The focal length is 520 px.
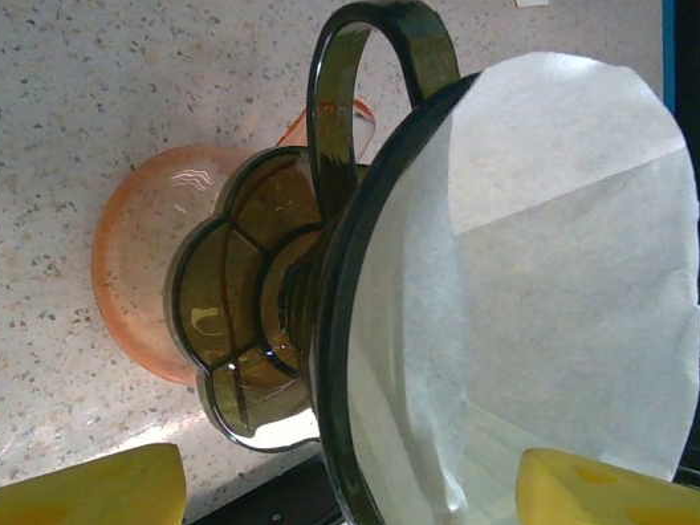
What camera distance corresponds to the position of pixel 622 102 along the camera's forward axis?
0.11m

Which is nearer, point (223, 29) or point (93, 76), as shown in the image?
point (93, 76)

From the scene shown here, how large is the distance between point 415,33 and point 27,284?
167 mm

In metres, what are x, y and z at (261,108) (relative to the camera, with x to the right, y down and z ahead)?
(-0.043, -0.075, 0.252)

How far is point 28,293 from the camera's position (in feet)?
0.62

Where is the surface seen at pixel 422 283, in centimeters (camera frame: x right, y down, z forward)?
(1.2, 0.3, 8.4)

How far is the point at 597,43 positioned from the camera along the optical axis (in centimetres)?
48.1

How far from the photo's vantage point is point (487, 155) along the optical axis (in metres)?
0.09

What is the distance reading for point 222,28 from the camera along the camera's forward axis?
9.34 inches

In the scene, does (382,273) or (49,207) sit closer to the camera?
(382,273)

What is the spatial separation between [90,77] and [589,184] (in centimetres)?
18.6

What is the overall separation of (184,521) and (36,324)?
11.2 centimetres

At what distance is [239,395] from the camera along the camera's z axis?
0.480ft

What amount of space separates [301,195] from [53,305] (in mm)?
112

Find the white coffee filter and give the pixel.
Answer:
[554, 298]

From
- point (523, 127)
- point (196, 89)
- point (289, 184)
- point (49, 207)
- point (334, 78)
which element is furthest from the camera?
point (196, 89)

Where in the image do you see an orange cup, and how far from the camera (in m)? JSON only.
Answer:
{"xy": [130, 285], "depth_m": 0.212}

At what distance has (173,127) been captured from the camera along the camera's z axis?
0.734ft

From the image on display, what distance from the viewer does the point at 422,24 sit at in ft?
0.33
